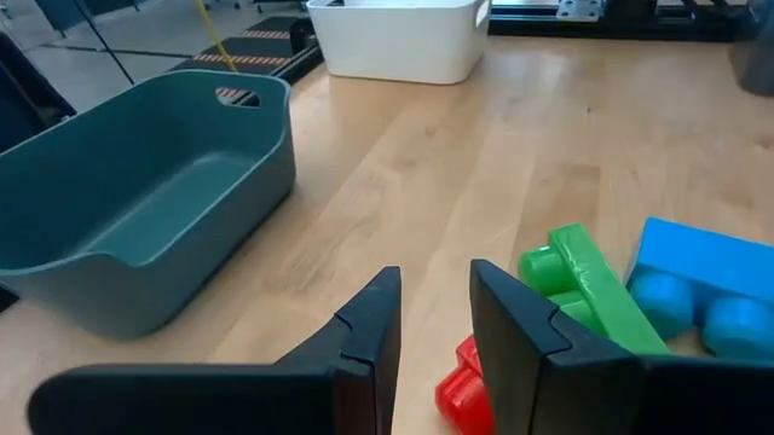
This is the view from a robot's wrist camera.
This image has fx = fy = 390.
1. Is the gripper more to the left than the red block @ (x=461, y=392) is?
Yes.
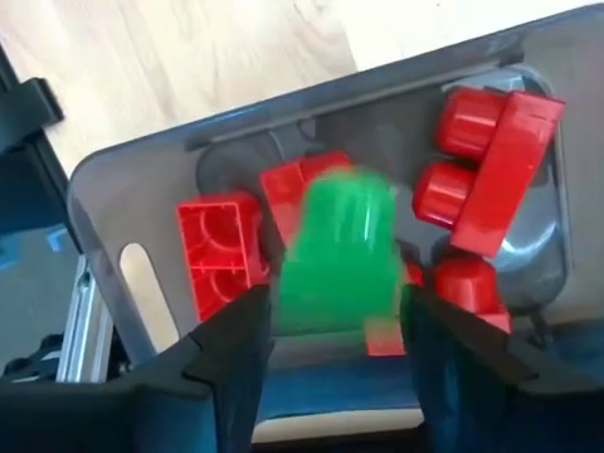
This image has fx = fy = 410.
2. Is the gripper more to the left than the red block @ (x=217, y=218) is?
No.
